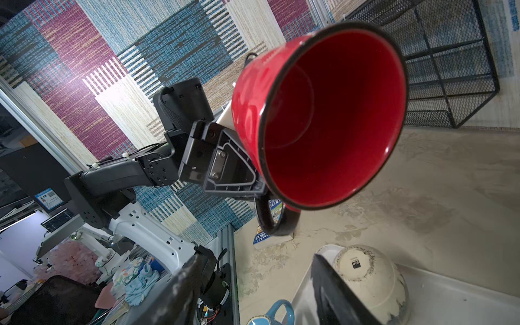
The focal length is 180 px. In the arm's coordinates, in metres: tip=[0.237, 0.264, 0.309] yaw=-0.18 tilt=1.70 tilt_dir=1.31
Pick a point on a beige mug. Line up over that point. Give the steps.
Beige mug: at (369, 278)
Going straight down, the gripper lands: below the picture
Error right in the picture: about 0.054 m
Error up in the picture: about 0.115 m
Picture right, in the arm's axes = (cos(yaw), sin(yaw)) = (cos(-0.18), sin(-0.18)) = (0.984, -0.179)
Picture up, in the arm's axes = (-sin(yaw), cos(yaw)) = (0.179, 0.984)
Move = error right * picture right + error up * picture up = 0.054 * (0.984, -0.179) + 0.115 * (0.179, 0.984) = (0.074, 0.103) m
Target = tip + move = (0.237, 0.264) + (0.074, 0.103) = (0.311, 0.367) m
Distance to move = sqrt(0.074^2 + 0.103^2) = 0.127 m
Lined up already (within 0.02 m)? 0.127 >= 0.02, so no
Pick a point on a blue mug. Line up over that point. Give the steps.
Blue mug: at (270, 314)
Going straight down, the gripper lands: below the picture
Error right in the picture: about -0.104 m
Error up in the picture: about 0.129 m
Picture right, in the arm's axes = (cos(yaw), sin(yaw)) = (cos(-0.18), sin(-0.18)) = (0.984, -0.179)
Picture up, in the arm's axes = (-sin(yaw), cos(yaw)) = (0.179, 0.984)
Move = error right * picture right + error up * picture up = -0.104 * (0.984, -0.179) + 0.129 * (0.179, 0.984) = (-0.079, 0.146) m
Target = tip + move = (0.237, 0.264) + (-0.079, 0.146) = (0.158, 0.410) m
Distance to move = sqrt((-0.079)^2 + 0.146^2) = 0.166 m
Lined up already (within 0.02 m)? 0.166 >= 0.02, so no
